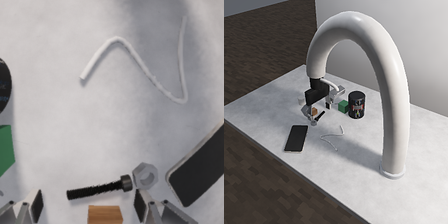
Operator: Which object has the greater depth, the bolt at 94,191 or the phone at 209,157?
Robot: phone
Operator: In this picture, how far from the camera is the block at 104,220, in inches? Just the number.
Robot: 5.6
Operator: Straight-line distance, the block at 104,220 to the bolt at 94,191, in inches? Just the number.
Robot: 1.4
